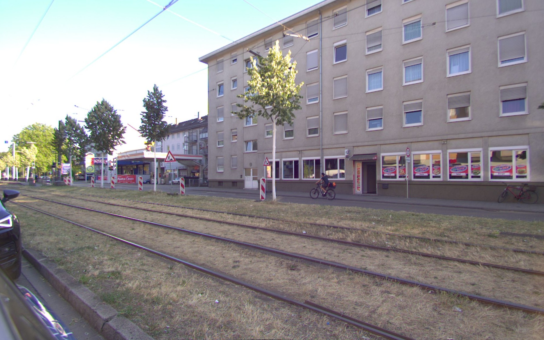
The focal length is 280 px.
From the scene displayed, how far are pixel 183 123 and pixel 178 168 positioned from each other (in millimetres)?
13511

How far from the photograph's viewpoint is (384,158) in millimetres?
20839

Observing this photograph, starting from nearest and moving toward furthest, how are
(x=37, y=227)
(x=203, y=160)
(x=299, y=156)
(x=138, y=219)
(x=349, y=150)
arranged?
(x=37, y=227) < (x=138, y=219) < (x=349, y=150) < (x=299, y=156) < (x=203, y=160)

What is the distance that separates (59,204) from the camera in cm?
1469

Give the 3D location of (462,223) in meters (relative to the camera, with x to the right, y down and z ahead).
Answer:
(5.16, 1.41, 7.49)

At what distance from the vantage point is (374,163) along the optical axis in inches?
862

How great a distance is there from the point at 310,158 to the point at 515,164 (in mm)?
12904

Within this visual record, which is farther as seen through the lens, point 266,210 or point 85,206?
point 85,206

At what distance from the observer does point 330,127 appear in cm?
2224

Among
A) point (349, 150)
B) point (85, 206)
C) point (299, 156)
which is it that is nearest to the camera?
point (85, 206)

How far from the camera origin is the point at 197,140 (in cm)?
5973

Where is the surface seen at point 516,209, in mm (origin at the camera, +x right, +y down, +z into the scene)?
(11312, 1781, 12867)

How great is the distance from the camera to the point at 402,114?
18840 millimetres

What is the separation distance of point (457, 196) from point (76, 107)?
2399cm

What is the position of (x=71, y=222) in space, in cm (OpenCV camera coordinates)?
(-596, 157, 858)

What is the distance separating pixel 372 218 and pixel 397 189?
11.8m

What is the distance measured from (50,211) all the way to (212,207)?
6.65 m

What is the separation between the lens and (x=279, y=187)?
25648 millimetres

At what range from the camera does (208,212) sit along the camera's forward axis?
1109cm

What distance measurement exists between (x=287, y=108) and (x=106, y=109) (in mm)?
21539

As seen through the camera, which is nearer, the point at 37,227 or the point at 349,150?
the point at 37,227

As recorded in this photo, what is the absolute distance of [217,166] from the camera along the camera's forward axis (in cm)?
3144
